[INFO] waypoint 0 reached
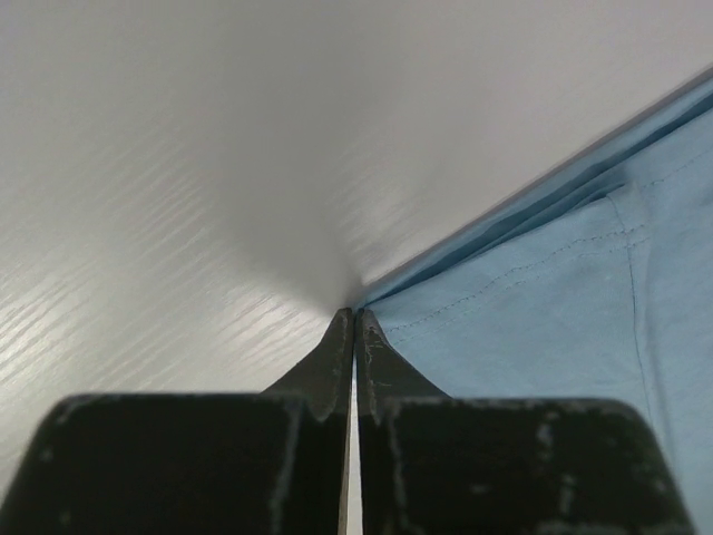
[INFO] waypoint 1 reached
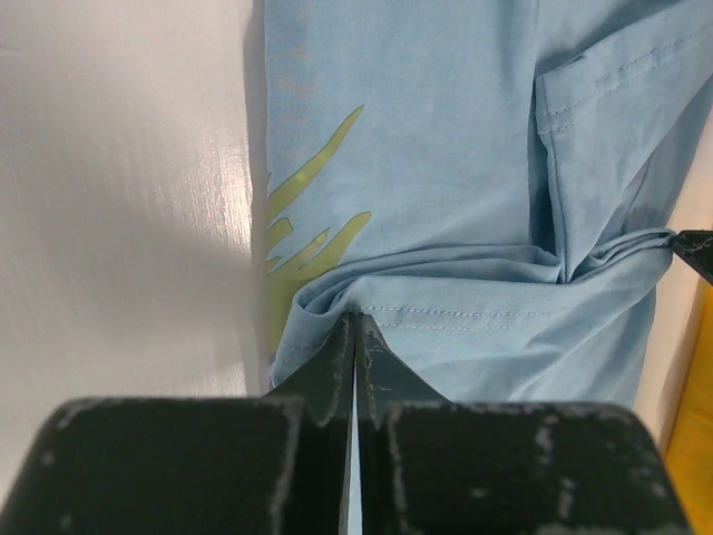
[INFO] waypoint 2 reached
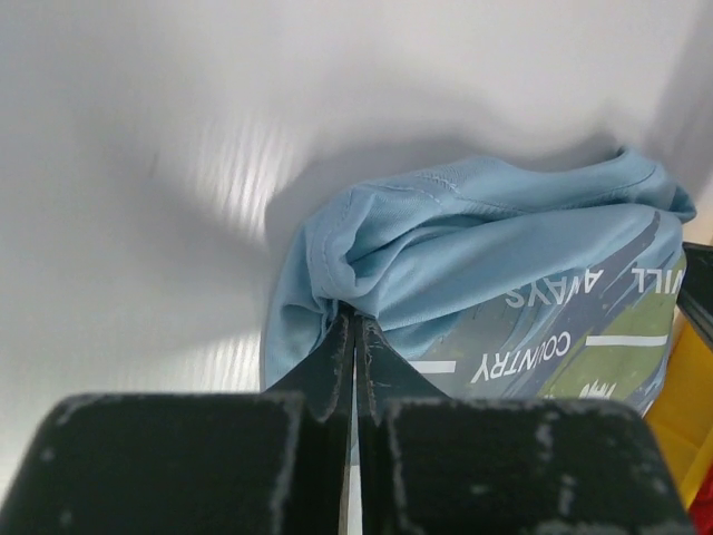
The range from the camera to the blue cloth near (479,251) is sixteen centimetres.
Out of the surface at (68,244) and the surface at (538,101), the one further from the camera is the surface at (538,101).
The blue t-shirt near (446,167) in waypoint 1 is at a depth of fifteen centimetres.
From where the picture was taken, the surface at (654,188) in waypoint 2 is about twenty-two centimetres away.
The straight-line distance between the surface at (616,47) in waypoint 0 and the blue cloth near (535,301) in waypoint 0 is eight centimetres.
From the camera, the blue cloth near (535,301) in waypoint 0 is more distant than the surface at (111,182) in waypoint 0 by four centimetres.
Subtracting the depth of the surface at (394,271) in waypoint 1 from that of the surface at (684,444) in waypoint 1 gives twenty-seven centimetres.
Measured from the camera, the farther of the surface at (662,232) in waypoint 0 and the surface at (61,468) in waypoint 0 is the surface at (662,232) in waypoint 0.
